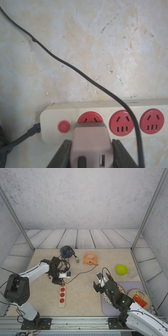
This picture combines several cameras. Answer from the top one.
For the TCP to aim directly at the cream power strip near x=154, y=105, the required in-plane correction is 9.1 centimeters to the right and 1.0 centimeters up.
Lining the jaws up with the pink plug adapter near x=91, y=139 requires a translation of 0.2 centimeters to the right and 1.2 centimeters up.
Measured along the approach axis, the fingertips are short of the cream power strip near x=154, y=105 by 4.3 centimeters.
